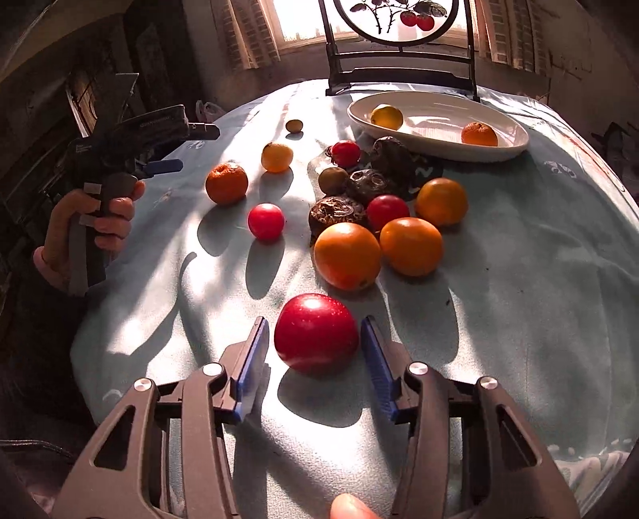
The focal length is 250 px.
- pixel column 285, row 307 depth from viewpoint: 4.4 inches
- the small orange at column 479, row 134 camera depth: 7.7 inches
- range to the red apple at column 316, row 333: 3.9 inches
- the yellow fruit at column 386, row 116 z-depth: 9.9 inches
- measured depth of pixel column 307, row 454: 3.4 inches
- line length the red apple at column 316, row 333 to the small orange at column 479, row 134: 10.2 inches
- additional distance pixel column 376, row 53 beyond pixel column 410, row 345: 11.9 inches
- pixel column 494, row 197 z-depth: 6.9 inches
